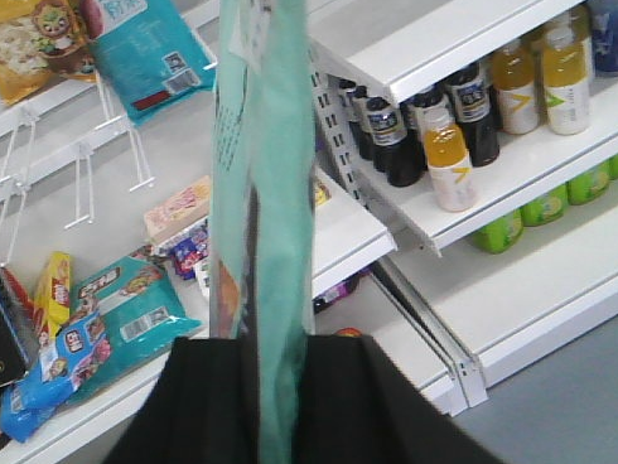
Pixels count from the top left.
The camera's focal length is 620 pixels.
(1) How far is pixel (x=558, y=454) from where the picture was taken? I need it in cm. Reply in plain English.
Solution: Estimated at 110.3 cm.
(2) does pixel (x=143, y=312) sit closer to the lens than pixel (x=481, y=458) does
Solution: no
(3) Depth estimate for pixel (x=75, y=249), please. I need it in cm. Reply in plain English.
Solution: Its depth is about 118.7 cm.
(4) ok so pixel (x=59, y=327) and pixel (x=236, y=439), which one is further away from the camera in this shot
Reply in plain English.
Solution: I'd go with pixel (x=59, y=327).
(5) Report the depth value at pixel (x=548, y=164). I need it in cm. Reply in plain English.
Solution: About 110.3 cm.
